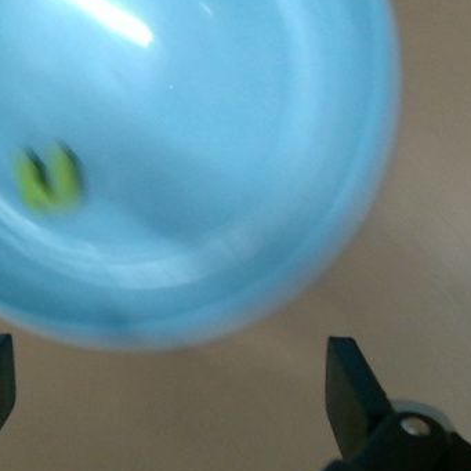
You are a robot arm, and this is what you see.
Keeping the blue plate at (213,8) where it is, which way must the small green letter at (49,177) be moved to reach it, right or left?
right
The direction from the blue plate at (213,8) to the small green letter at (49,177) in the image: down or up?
down
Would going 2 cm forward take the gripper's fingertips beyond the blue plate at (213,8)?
no
